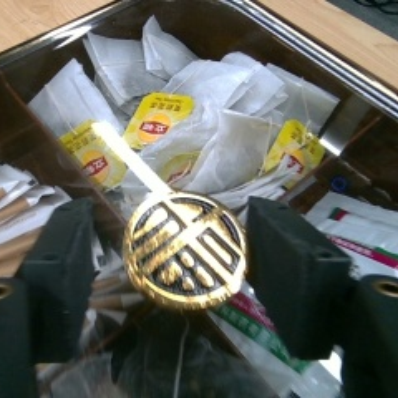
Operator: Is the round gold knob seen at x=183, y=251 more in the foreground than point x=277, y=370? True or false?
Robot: true
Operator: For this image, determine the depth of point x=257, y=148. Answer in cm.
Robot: 16.6 cm
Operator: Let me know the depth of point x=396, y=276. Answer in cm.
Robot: 14.4 cm
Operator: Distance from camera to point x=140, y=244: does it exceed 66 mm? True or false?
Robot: true
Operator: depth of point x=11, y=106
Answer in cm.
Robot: 16.4 cm
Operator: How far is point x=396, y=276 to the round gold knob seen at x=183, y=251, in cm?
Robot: 9.6 cm
